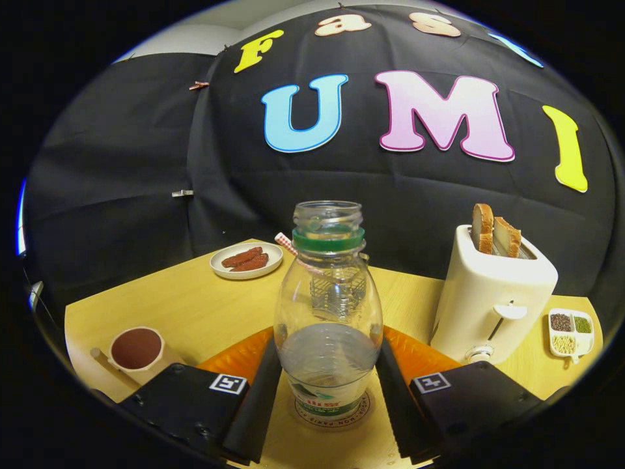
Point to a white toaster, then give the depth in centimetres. (498, 294), 13 cm
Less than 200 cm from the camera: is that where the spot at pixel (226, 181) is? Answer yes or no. Yes.
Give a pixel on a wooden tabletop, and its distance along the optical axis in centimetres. (202, 305), 37 cm
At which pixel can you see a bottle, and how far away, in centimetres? (328, 313), 9 cm
